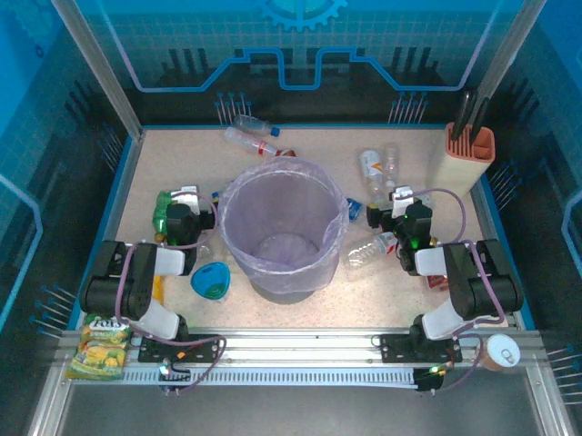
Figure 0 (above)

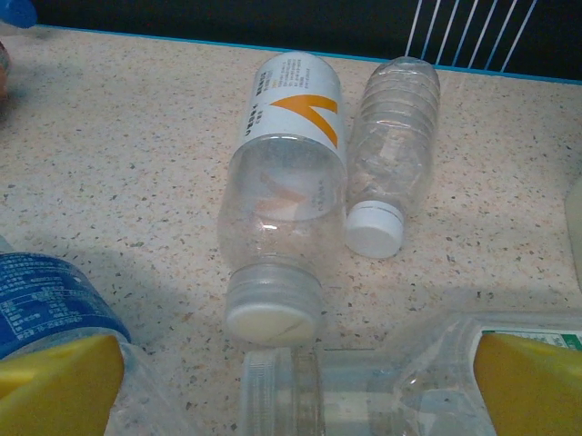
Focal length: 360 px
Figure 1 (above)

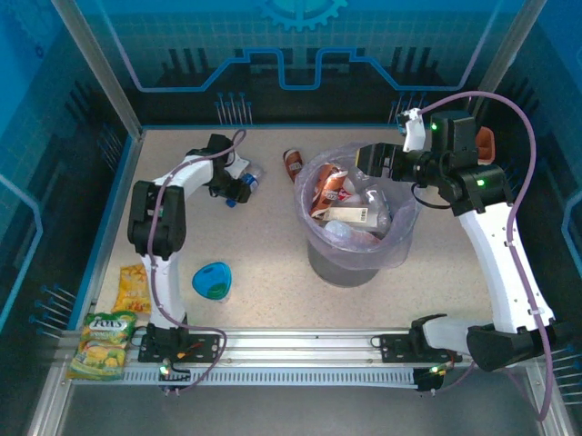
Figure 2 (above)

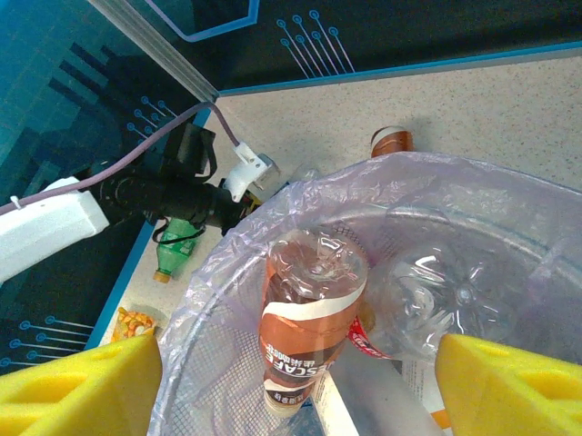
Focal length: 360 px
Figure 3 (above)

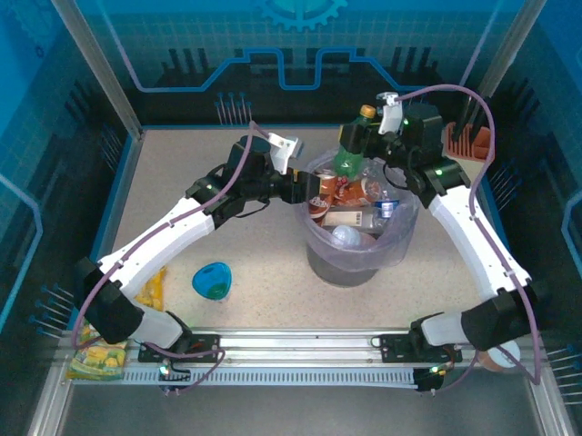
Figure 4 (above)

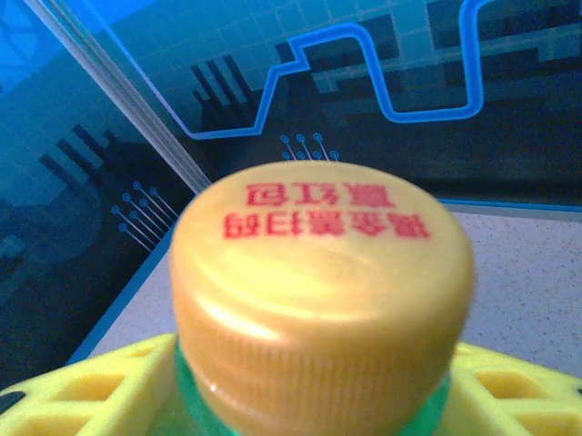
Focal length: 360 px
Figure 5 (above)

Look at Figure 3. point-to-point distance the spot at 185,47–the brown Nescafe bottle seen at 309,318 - 81.2 cm
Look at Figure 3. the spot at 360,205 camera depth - 19.5 cm
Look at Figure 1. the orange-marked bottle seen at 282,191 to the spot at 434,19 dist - 33.0 cm
